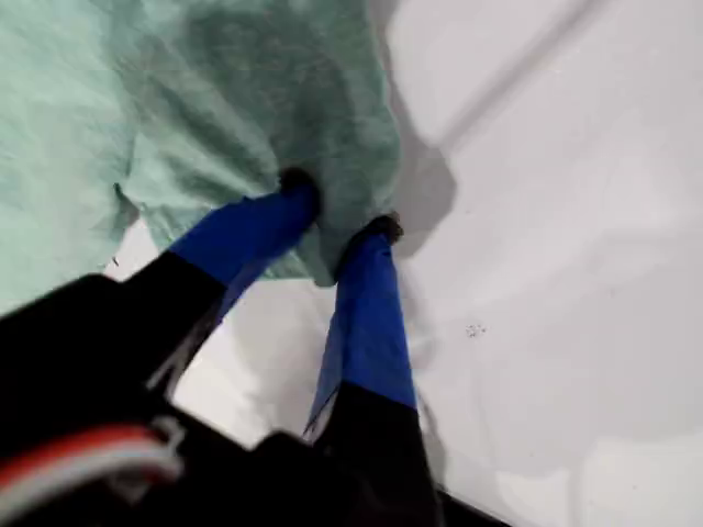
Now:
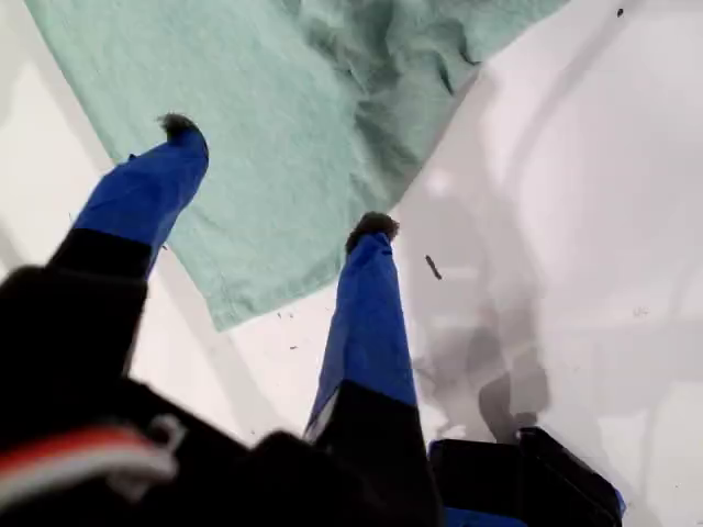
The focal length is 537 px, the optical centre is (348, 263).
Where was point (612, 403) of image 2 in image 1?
[444, 379]
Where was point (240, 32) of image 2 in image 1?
out of view
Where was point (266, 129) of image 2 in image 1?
out of view
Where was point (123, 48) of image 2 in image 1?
out of view
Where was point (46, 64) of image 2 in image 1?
out of view
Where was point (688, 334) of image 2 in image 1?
[481, 280]
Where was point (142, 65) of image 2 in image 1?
out of view
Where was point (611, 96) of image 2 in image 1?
out of view
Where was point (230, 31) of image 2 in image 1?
out of view
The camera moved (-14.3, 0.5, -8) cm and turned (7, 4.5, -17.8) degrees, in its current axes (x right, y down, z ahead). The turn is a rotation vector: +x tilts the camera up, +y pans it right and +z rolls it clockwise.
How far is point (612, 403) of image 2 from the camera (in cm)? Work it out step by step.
Match in image 1: (444, 379)
Lens distortion: small
Without the rotation = (444, 379) rotated by (-7, -4.5, 17.8) degrees = (353, 466)
Shift in x = 353 - 612 = -259 px
Pixels from centre = 353 - 348 = 5 px
Depth = (focal length · move right - pixels from centre · move ahead) / shift = (537 · (-14.3) - 5 · (-8)) / (-259) = (-7679.1 - (-40)) / (-259) = -7639.1 / (-259) = 29.5 cm
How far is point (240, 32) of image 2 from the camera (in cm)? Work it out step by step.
Match in image 1: out of view, so can't triangulate
Depth by eye ≈ 27.7 cm
